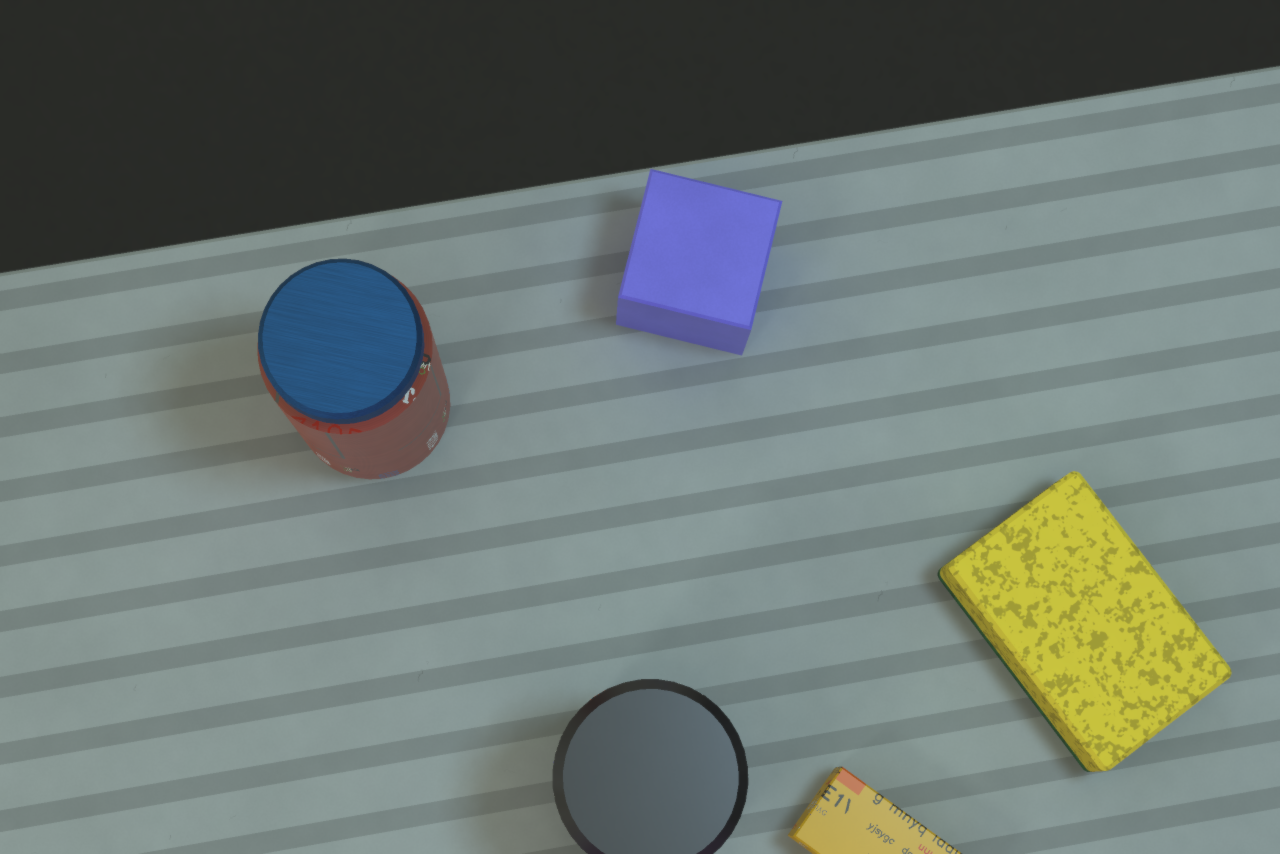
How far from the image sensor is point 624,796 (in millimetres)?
857

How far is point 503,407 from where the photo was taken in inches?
39.04

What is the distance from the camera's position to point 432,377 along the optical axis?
0.882 meters

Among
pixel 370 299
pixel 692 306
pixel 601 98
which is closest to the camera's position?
pixel 370 299

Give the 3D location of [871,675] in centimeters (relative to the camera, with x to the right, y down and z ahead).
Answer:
(9.9, 10.6, 97.7)

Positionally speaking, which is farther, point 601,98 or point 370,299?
point 601,98

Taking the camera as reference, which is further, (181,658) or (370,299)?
(181,658)

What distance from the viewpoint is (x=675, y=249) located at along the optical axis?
94.7 centimetres

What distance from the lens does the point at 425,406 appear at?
35.24 inches

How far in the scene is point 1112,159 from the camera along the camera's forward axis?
40.04 inches

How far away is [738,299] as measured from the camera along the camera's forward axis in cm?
94.4

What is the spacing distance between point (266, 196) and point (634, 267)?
3.117ft

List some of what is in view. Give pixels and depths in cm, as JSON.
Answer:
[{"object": "jar", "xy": [354, 367], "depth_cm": 84.4}, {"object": "sponge", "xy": [1084, 624], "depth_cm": 94.9}]

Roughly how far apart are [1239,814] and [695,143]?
3.251 feet

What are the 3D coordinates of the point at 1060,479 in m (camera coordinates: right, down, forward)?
(0.176, 0.022, 0.960)

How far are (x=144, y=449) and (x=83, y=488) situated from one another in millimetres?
31

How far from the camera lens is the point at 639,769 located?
33.81 inches

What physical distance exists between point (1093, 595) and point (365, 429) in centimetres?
31.3
